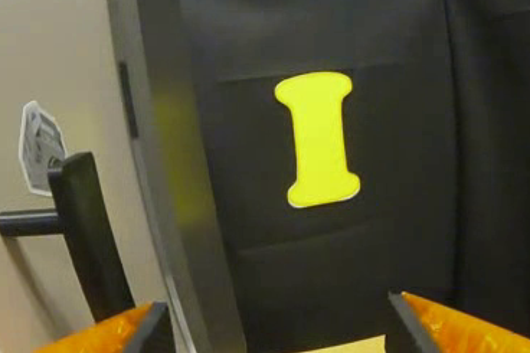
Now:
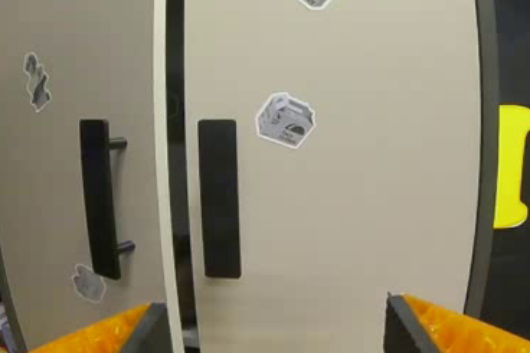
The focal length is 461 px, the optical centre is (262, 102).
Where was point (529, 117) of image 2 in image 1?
[342, 82]
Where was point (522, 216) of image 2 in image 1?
[354, 187]
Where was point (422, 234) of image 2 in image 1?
hidden
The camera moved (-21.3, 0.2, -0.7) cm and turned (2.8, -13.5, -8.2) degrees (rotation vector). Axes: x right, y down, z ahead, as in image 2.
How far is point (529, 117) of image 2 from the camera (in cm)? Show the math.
Match in image 1: (342, 82)
Lens distortion: too large to triangulate
Depth ~ 96.4 cm
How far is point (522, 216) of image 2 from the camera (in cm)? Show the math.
Match in image 1: (354, 187)
Lens distortion: too large to triangulate
Depth ~ 95.5 cm
